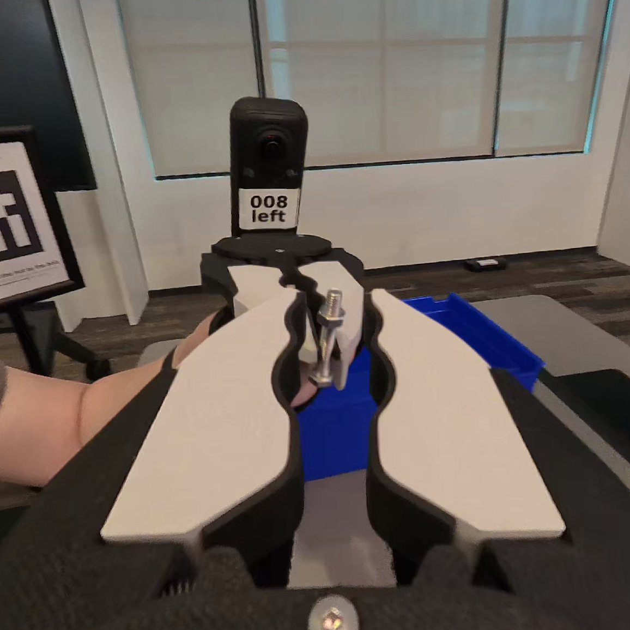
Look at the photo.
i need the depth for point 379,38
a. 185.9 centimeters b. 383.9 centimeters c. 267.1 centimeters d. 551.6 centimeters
c

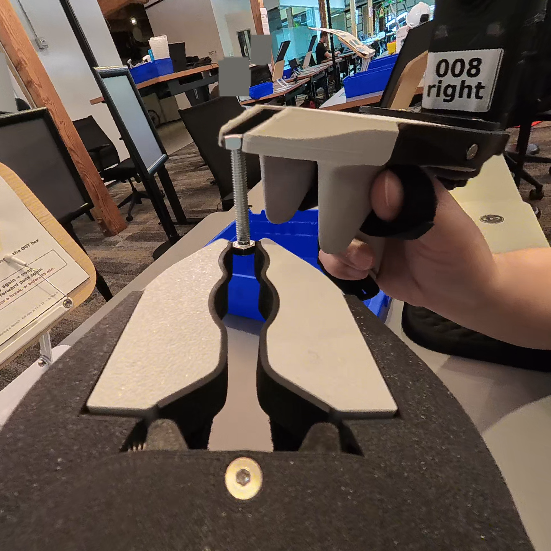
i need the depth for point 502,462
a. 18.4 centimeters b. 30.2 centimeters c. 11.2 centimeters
b

